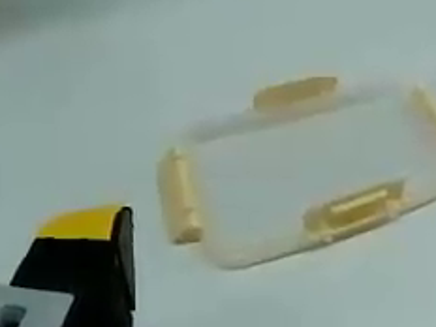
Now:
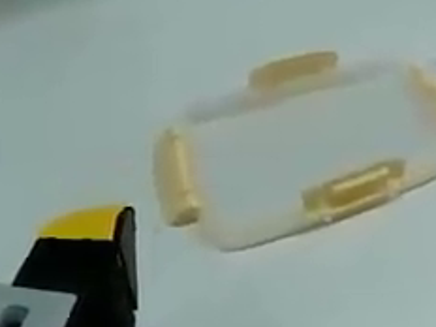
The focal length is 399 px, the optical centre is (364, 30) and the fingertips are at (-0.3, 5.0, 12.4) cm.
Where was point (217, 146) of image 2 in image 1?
[220, 165]
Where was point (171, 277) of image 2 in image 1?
[174, 292]
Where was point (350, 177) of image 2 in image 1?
[349, 199]
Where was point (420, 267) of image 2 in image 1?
[420, 286]
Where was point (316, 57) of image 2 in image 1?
[317, 81]
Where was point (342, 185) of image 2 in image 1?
[342, 206]
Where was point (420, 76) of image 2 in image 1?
[422, 98]
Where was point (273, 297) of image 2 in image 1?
[275, 314]
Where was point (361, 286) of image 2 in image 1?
[362, 304]
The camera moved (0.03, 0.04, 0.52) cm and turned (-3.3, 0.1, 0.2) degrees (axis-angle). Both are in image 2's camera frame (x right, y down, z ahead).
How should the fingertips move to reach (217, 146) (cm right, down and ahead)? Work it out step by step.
In image 1: (220, 165)
Lens distortion: too large to triangulate
Depth by eye ≈ 24.1 cm
Right of the camera ≈ -9.6 cm
Down from the camera ≈ 7.6 cm
Offset = (right, down, depth) - fingertips = (-9.6, 7.6, 24.1) - (-0.3, 5.0, 12.4) = (-9.3, 2.6, 11.7) cm
Would closing now pinch that exact spot? no
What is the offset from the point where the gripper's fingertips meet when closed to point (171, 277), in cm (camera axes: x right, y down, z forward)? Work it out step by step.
In image 1: (174, 292)
Lens distortion: too large to triangulate
Depth by eye ≈ 16.4 cm
Right of the camera ≈ -10.2 cm
Down from the camera ≈ 13.1 cm
Offset = (right, down, depth) - fingertips = (-10.2, 13.1, 16.4) - (-0.3, 5.0, 12.4) = (-9.9, 8.1, 4.0) cm
Would closing now pinch that exact spot? no
